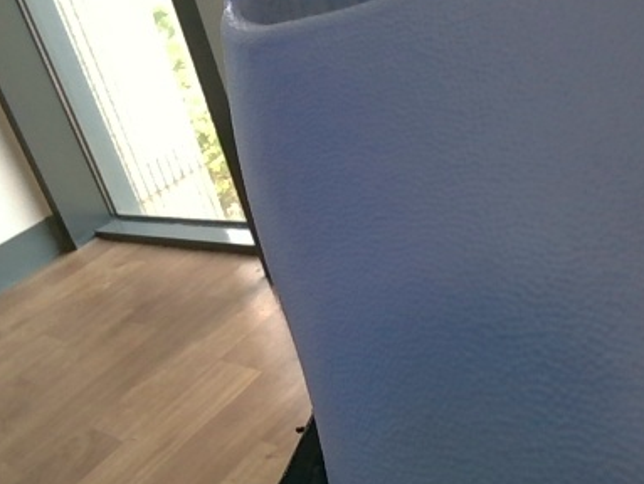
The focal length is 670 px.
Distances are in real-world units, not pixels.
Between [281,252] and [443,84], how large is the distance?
0.085 ft

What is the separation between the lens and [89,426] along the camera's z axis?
3.986 ft

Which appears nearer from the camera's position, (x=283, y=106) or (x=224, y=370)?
(x=283, y=106)

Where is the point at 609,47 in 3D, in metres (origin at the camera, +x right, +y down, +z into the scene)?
(0.027, -0.018, 0.066)

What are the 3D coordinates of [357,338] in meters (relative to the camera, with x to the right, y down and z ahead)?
(0.004, 0.010, 0.071)

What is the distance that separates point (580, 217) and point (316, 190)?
2.7cm

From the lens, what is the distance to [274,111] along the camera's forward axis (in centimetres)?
7.6

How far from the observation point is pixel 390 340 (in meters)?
0.069

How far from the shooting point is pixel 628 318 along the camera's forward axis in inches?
2.47

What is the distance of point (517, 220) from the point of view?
6.6 cm

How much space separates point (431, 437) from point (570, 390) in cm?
1.4

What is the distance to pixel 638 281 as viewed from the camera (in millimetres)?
63

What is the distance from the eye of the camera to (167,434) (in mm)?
1141

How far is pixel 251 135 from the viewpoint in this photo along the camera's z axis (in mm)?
79

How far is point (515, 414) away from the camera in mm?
64

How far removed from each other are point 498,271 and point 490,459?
0.018 meters

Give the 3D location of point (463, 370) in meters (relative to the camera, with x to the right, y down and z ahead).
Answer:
(0.014, 0.013, 0.066)

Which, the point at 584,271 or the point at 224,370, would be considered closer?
the point at 584,271

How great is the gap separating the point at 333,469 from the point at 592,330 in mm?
32
